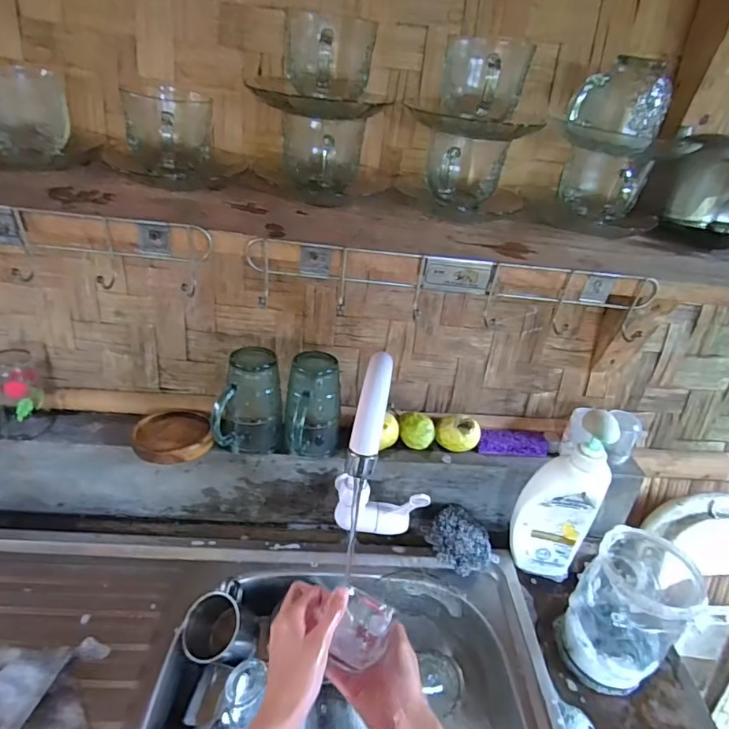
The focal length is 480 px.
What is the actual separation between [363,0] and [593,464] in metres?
0.56

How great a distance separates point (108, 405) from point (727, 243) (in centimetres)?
76.4

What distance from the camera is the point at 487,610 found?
594 millimetres

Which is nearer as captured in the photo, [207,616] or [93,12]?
[93,12]

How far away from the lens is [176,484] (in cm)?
64.6

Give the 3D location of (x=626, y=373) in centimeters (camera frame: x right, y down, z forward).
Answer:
(36.9, 1.3, 68.0)

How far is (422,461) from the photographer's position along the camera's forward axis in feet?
2.10

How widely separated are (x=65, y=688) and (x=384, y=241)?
0.54 m

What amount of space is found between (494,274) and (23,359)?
1.875ft

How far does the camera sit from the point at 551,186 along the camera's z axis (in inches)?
22.21

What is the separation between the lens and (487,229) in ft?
1.57

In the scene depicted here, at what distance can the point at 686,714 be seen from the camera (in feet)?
1.68

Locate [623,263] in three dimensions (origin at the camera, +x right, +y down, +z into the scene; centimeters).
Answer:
(24.2, -9.5, 45.1)

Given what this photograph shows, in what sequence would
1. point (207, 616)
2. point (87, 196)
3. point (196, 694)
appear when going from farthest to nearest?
1. point (207, 616)
2. point (196, 694)
3. point (87, 196)

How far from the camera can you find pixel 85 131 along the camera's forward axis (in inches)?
21.02

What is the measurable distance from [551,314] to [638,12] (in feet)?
1.11

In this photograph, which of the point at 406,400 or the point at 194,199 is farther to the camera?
the point at 406,400

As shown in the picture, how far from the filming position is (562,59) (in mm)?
529

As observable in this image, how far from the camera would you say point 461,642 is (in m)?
0.62

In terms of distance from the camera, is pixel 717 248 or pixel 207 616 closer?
pixel 717 248

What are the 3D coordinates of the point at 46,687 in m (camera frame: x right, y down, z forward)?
(-0.313, 0.318, 0.476)

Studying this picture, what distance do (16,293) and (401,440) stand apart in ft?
1.75

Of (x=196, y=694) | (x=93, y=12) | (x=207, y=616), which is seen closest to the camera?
(x=93, y=12)
